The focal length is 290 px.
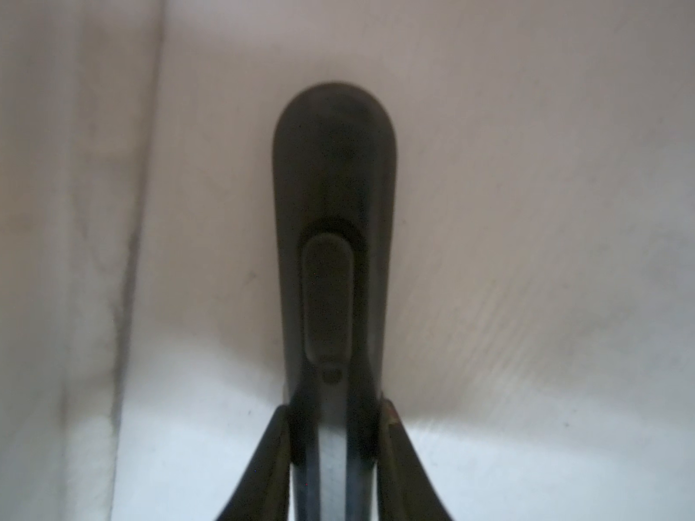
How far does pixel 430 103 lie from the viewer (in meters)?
0.069

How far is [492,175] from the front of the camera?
0.247ft

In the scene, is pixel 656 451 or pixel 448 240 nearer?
pixel 448 240

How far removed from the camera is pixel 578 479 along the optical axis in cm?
10.9

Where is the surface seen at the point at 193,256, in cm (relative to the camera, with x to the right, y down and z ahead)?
(-4.4, -0.1, 8.0)

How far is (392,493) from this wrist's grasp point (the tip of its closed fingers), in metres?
0.030

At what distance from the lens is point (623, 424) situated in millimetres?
101

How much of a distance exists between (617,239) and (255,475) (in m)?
0.105

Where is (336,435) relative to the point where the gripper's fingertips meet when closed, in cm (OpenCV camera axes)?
(0.4, -0.5, -1.5)

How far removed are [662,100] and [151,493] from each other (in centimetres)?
19.4

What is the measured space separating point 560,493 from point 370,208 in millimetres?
121

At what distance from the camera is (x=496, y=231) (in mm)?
80

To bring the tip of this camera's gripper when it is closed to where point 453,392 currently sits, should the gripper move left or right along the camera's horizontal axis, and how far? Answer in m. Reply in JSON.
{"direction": "right", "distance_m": 0.041}

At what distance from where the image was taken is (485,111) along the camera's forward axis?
0.071 m

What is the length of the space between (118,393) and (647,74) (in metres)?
0.167

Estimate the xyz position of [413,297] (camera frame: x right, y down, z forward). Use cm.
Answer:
(1.9, 1.0, 8.6)

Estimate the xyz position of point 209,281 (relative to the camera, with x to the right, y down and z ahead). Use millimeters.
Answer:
(-41, 6, 82)

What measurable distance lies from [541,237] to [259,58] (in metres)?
0.081

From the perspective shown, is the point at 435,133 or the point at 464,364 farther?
the point at 464,364

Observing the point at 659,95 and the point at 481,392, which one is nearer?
the point at 659,95

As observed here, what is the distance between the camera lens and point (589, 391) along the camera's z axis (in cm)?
9.7

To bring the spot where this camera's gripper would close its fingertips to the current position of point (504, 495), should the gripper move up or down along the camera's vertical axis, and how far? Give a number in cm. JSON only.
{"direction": "down", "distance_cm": 3.0}

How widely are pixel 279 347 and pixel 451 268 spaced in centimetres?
5.6

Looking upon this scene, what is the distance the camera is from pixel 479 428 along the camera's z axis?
10.2cm

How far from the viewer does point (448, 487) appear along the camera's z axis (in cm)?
11.1
